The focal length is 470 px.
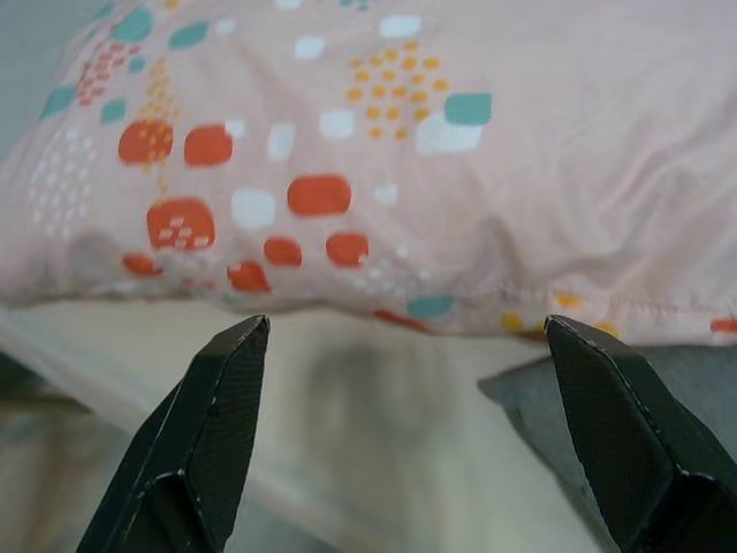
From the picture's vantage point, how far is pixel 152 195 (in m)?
0.28

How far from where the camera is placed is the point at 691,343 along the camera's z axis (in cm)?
25.8

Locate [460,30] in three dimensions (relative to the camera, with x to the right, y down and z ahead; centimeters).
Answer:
(5.3, -14.0, 27.1)

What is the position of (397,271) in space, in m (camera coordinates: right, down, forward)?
(0.016, 0.000, 0.264)

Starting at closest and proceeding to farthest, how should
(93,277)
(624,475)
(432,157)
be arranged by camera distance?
(624,475), (432,157), (93,277)

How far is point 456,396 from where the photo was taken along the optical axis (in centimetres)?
34.5

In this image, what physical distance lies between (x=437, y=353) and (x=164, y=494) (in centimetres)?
30.6

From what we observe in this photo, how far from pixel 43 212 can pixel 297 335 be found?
188 mm

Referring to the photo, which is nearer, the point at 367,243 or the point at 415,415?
the point at 367,243

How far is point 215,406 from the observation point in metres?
0.08

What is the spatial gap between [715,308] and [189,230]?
0.30 metres

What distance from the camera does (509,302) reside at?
0.28 m

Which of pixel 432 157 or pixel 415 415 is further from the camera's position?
pixel 415 415

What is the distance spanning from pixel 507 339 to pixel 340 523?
0.591 ft

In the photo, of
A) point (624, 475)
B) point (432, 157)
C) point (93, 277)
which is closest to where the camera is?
point (624, 475)

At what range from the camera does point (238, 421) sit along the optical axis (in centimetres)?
8.7

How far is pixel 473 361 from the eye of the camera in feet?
1.17

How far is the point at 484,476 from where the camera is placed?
0.32 meters

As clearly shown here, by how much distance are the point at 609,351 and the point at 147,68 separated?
305mm

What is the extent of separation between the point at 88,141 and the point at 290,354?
0.20 metres

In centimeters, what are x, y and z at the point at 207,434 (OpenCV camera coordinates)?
(-2.5, 2.6, 7.3)

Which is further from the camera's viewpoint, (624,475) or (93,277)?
(93,277)

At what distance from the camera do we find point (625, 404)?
78 mm
